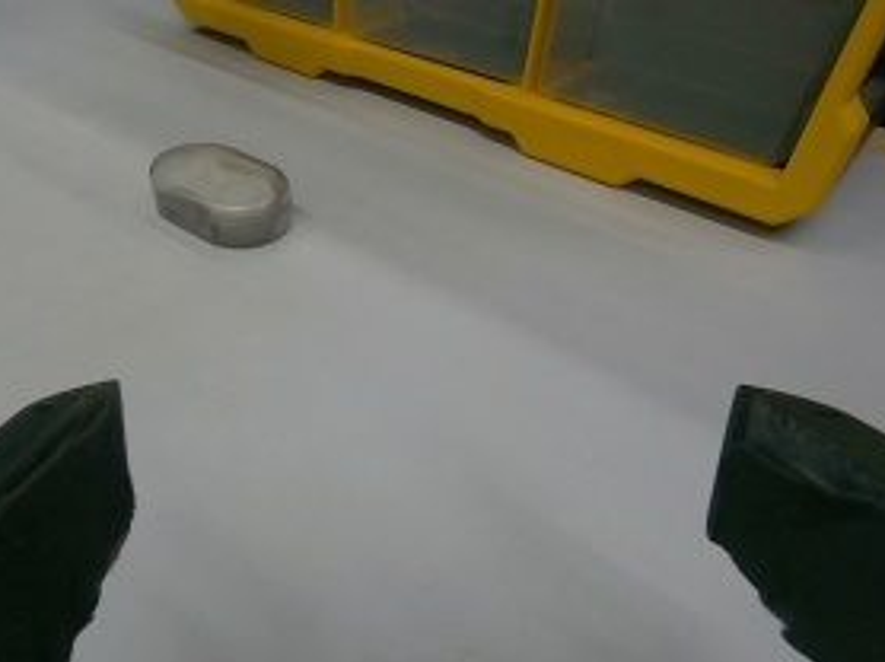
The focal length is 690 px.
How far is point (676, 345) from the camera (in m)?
0.241
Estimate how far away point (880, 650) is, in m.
0.066
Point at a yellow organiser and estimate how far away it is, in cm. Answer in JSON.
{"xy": [615, 81], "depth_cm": 30.5}
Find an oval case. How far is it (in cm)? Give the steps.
Pixel: (221, 192)
Opposite edges: (154, 195), (291, 195)
Size in the image = 291 - 154 = 137 px
True size ≈ 5.7 cm
Distance = focal length * true size / size in the image = 690 * 5.7 / 137 = 28.7 cm
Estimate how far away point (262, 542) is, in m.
0.180
